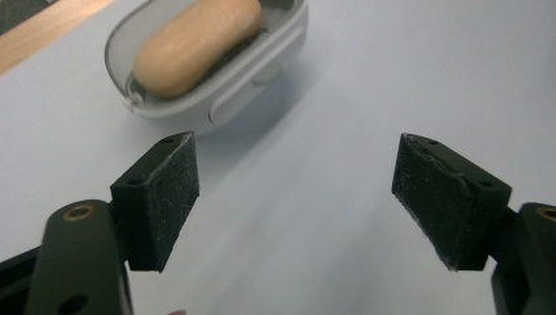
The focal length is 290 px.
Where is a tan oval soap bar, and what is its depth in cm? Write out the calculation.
Location: (217, 22)
Opposite edges: (177, 17), (216, 62)
Size in the image = √((216 − 177)² + (62 − 17)²) = 60 px
Actual size ≈ 3.5 cm
Distance = focal length × actual size ÷ size in the image = 290 × 3.5 ÷ 60 = 16.9 cm
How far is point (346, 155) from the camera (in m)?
0.202
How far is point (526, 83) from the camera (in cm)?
22.9
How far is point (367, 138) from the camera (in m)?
0.207
